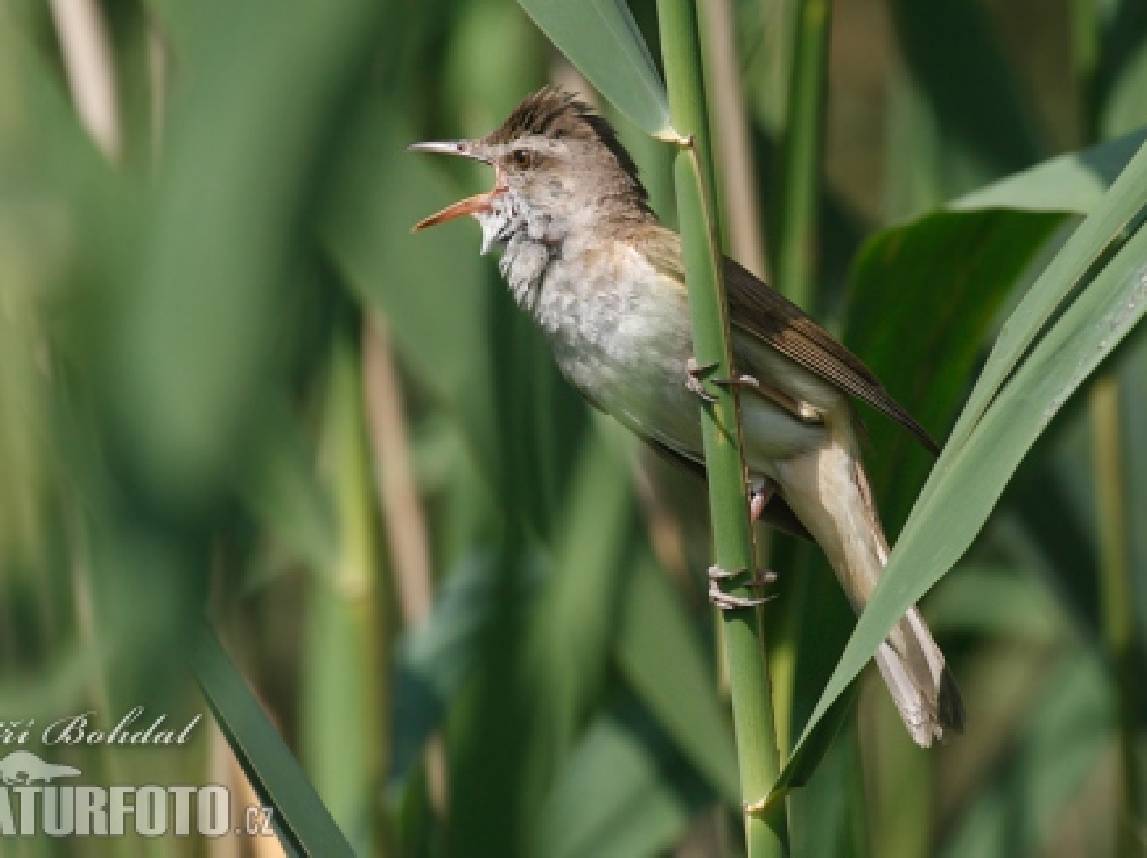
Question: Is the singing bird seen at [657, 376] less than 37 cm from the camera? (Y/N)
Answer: N

